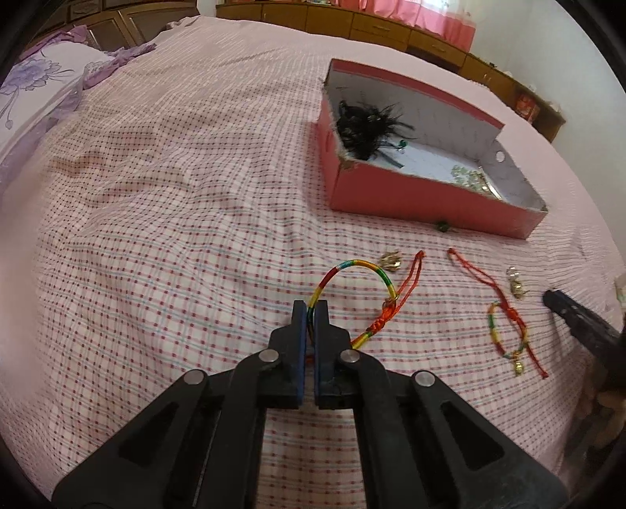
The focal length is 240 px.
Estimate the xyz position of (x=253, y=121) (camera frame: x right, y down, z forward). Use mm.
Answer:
(-58, -135, 220)

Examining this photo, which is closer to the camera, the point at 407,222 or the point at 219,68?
the point at 407,222

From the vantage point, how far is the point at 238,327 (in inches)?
4.04

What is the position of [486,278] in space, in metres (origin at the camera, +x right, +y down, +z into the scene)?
(0.137, 0.021, 0.148)

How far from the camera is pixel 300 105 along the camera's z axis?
0.886 feet

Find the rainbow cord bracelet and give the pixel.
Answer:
(353,270)

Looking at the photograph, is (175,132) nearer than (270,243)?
No

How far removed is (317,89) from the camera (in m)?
0.30

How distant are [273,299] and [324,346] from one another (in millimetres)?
41

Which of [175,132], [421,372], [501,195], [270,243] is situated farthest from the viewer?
[501,195]

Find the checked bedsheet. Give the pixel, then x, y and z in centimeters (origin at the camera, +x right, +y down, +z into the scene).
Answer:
[176,235], at (-8.0, -1.0, 12.8)

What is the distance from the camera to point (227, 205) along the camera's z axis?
0.15 meters

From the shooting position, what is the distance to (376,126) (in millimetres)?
196

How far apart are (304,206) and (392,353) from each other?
0.356ft

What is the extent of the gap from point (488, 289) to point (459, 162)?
0.660 ft

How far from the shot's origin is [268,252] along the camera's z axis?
0.447 feet

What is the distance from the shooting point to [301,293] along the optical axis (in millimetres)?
124

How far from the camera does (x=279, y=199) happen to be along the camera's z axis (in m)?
0.16
